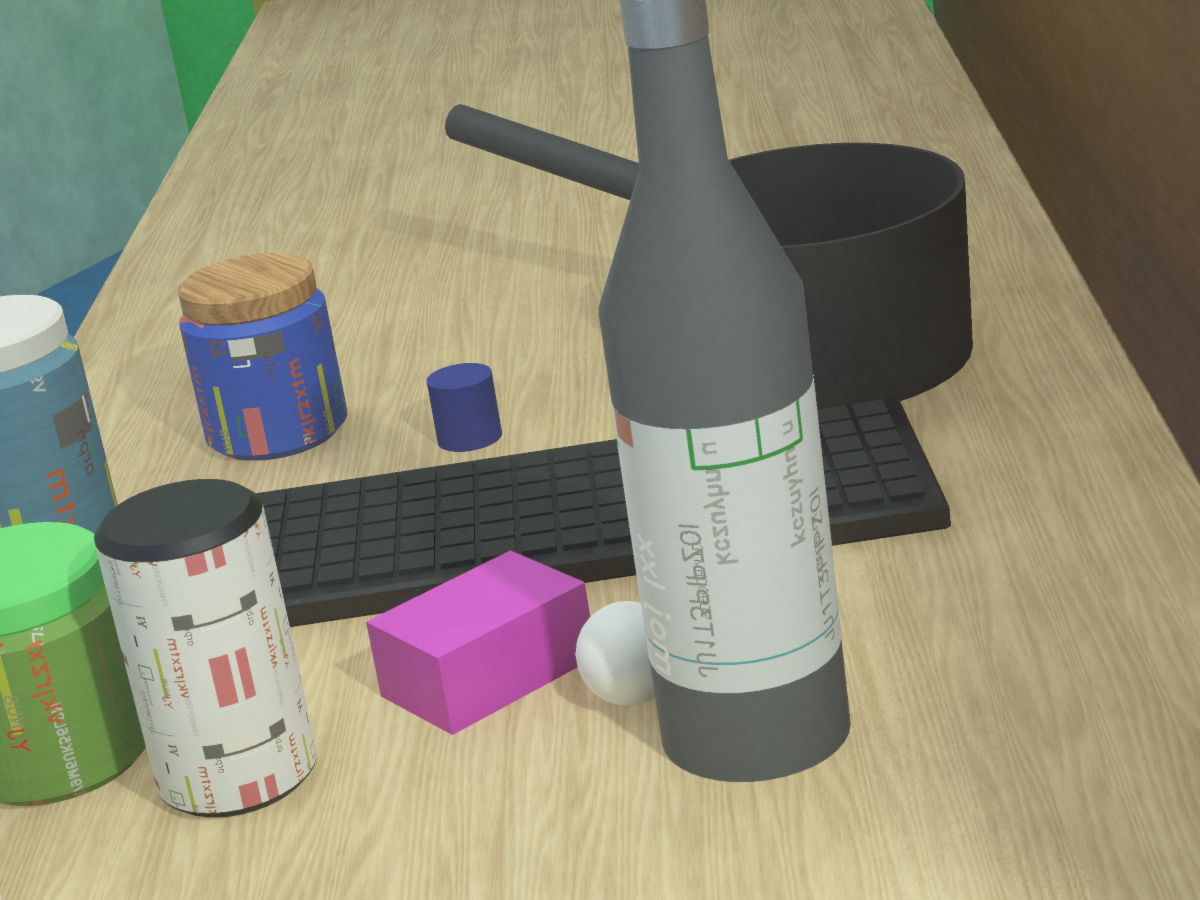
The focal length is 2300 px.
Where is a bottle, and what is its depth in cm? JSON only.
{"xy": [718, 436], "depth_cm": 82.8}
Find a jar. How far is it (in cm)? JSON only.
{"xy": [261, 356], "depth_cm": 121.2}
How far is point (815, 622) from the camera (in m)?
0.872
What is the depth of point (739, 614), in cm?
85.7
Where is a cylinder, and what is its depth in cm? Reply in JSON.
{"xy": [464, 407], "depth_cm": 120.5}
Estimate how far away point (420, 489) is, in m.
1.138
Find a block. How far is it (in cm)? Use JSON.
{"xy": [479, 641], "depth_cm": 94.8}
